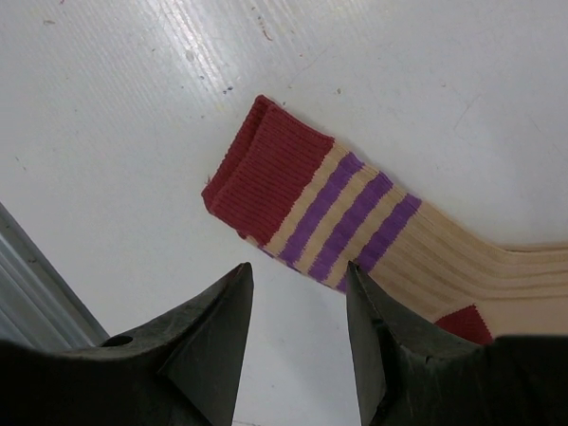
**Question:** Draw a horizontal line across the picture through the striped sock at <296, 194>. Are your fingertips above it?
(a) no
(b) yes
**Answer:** (a)

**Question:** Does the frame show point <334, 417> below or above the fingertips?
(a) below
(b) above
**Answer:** (a)

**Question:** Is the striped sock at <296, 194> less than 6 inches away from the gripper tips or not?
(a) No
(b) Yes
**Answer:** (b)

